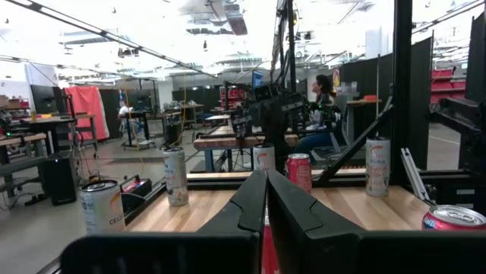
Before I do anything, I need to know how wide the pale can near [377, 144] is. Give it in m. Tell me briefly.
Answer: The width of the pale can near [377, 144] is 0.057 metres.
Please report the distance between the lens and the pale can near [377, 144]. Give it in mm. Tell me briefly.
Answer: Relative to the camera, the pale can near [377, 144] sits at a depth of 634 millimetres.
